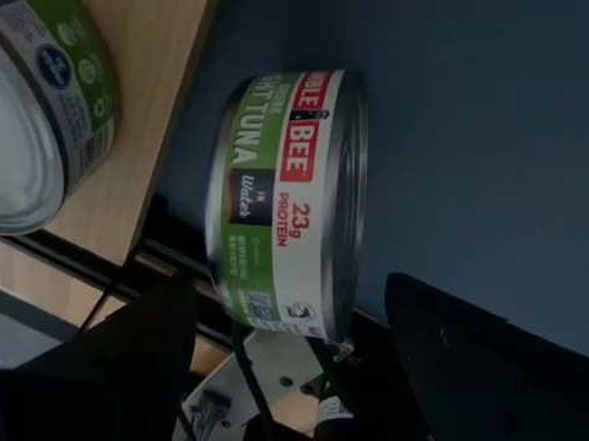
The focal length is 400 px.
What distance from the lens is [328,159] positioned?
95 mm

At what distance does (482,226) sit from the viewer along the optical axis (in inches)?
7.05

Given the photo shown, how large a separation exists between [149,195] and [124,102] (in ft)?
0.142

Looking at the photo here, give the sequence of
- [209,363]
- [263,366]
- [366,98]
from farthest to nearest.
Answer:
[209,363], [263,366], [366,98]

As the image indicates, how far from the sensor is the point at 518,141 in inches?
5.98

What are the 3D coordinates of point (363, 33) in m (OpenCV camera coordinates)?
(0.023, -0.064, 0.137)

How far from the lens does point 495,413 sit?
0.224 ft

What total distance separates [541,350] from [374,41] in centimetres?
10.9

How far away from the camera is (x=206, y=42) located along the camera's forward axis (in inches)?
5.84

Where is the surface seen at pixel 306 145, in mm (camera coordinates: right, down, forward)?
(3, -18, 97)

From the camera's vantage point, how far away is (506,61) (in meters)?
0.135

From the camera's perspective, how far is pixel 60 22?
93 millimetres

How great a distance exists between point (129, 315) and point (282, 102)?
0.209ft

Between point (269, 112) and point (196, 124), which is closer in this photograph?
point (269, 112)

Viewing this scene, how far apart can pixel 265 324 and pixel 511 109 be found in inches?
4.44

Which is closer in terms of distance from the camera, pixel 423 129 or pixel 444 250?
pixel 423 129

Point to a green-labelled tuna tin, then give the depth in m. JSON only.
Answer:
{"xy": [285, 195], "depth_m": 0.096}

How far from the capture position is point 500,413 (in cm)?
6.7

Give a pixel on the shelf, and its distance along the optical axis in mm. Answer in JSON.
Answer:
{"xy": [145, 74], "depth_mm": 113}
